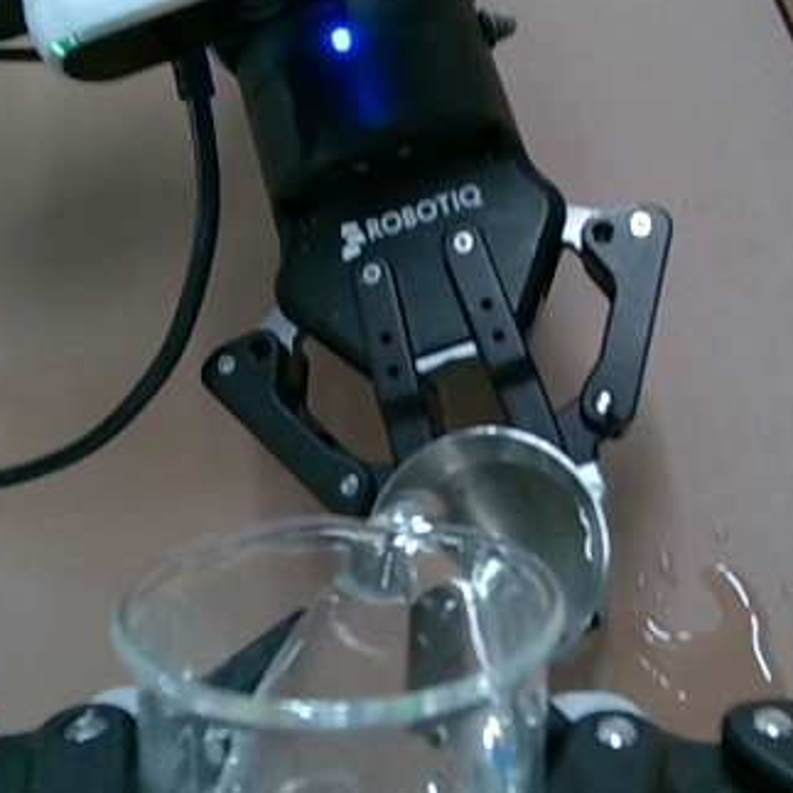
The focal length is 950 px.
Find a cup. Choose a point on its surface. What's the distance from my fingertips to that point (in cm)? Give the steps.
Where the fingertips would meet: pixel (381, 647), depth: about 16.4 cm
Cup: pixel (342, 676), depth: about 15.1 cm
Forward = object depth - fingertip depth = 15.1 - 16.4 = -1.3 cm
Right of the fingertips: about -0.5 cm
Down from the fingertips: about 0.0 cm
Straight-line distance = sqrt(forward^2 + right^2 + down^2) = sqrt((-1.3)^2 + (-0.5)^2 + 0.0^2) = 1.4 cm
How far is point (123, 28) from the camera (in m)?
0.195
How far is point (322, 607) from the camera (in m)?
0.174
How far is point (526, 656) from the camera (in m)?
0.119
